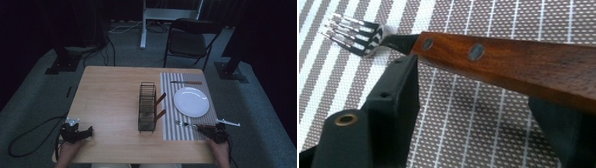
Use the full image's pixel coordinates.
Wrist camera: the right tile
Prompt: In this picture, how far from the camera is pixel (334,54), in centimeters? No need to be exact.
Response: around 18 centimeters

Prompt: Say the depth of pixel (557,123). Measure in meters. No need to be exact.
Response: around 0.08 meters

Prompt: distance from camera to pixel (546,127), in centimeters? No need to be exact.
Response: around 8 centimeters

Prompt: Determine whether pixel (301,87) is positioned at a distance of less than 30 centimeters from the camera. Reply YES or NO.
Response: YES

